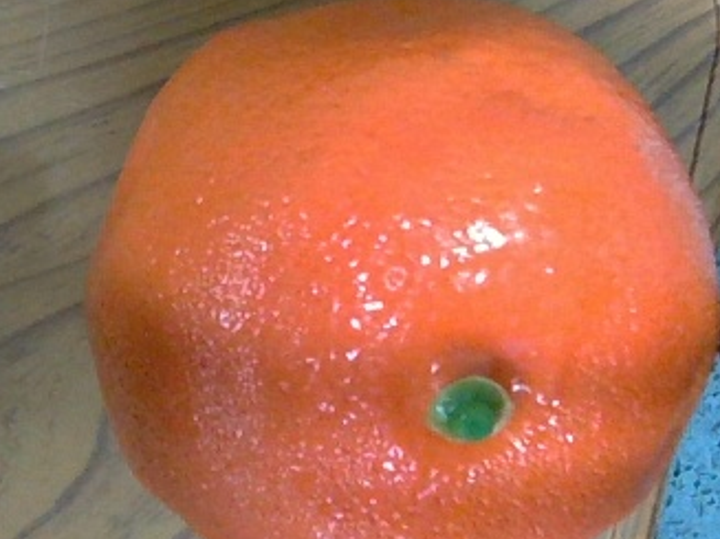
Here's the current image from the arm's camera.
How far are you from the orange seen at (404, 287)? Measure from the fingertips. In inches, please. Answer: 0.9
